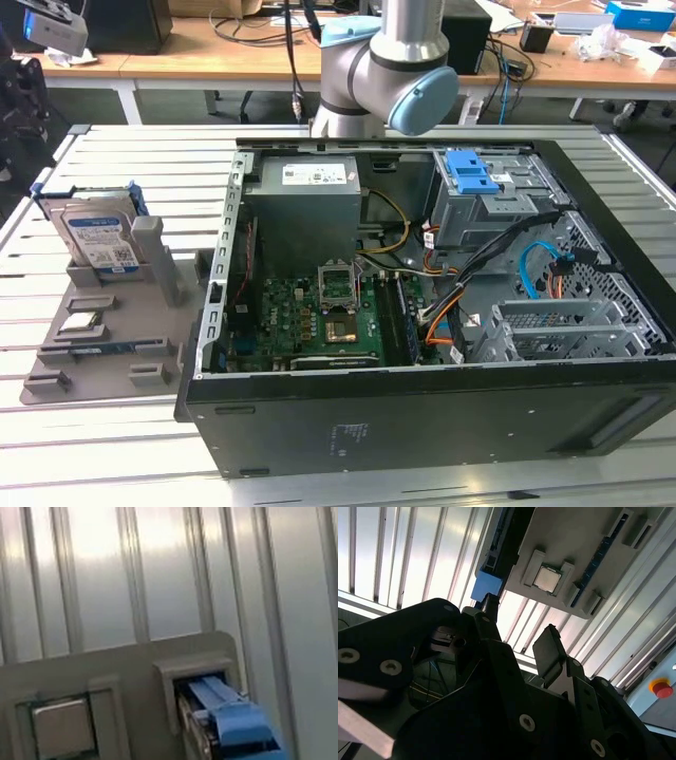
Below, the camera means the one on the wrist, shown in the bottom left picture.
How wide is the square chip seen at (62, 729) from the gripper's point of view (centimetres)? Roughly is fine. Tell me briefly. Maybe 3 centimeters.
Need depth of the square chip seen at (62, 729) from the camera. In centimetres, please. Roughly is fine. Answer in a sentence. Its depth is about 33 centimeters.
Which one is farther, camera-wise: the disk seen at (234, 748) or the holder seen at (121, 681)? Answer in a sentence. It would be the holder.
